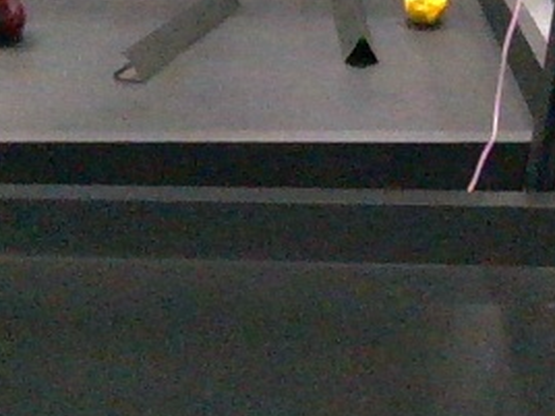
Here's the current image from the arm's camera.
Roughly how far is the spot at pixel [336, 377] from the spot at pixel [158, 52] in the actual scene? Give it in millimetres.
Approximately 754 mm.
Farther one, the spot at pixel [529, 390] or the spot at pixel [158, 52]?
The spot at pixel [158, 52].
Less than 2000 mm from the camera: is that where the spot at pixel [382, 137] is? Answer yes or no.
Yes.
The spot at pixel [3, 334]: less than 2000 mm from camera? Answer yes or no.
Yes.
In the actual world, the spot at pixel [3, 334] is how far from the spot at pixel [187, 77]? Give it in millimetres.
Approximately 597 mm.
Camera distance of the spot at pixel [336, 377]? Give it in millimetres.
Approximately 691 mm.
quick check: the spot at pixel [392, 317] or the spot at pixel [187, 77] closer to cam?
The spot at pixel [392, 317].
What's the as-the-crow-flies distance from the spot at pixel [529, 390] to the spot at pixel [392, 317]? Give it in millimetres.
Approximately 138 mm.
